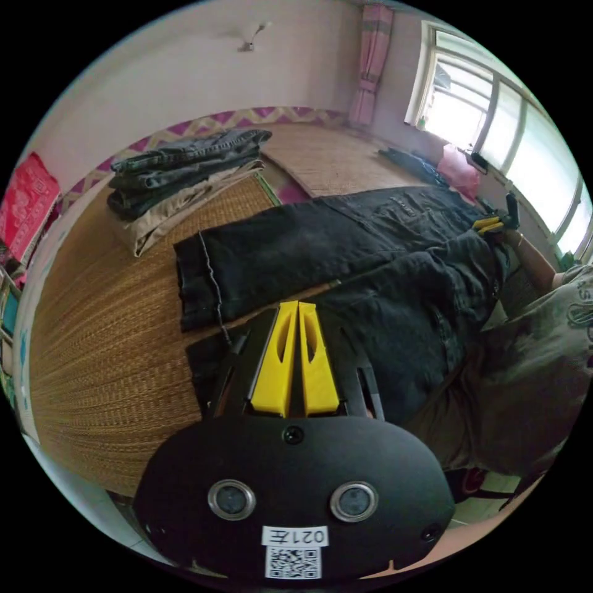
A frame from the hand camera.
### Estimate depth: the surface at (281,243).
27.5 centimeters

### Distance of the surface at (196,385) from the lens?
16.9 centimeters

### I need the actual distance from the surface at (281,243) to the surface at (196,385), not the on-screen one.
24.0 centimeters

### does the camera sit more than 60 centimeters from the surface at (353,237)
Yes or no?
no

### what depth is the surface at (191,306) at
20.1 centimeters

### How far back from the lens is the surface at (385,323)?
22.3 centimeters

